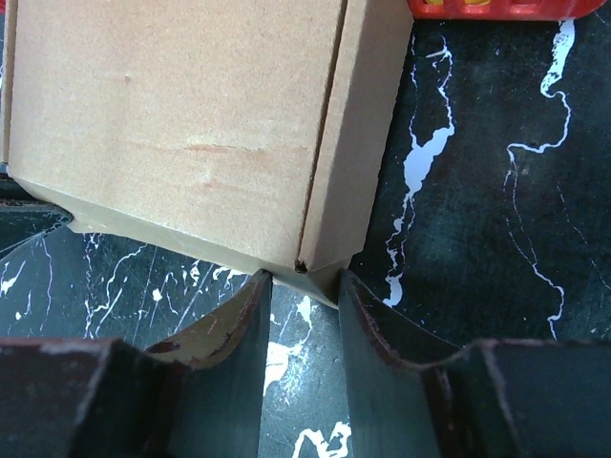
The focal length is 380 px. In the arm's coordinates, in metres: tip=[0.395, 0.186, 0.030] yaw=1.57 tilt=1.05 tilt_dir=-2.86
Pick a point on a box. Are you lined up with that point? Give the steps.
Box: at (213, 131)
Where the gripper would land if lowered straight down: (304, 281)
Gap right in the picture ~ -0.013 m
Gap up in the picture ~ 0.051 m
Picture right, in the arm's axes = (cos(yaw), sin(yaw)) = (cos(1.57), sin(1.57)) = (0.001, 1.000)
Picture up, in the arm's axes = (-sin(yaw), cos(yaw)) = (-1.000, 0.001)
Move = gap right * picture right + gap up * picture up = -0.013 * (0.001, 1.000) + 0.051 * (-1.000, 0.001) = (-0.051, -0.013) m
Target = tip + move = (0.395, 0.186) + (-0.051, -0.013) = (0.344, 0.173) m
Distance to move = sqrt((-0.051)**2 + (-0.013)**2) = 0.053 m
Lined up (within 0.02 m)? 0.053 >= 0.02, so no
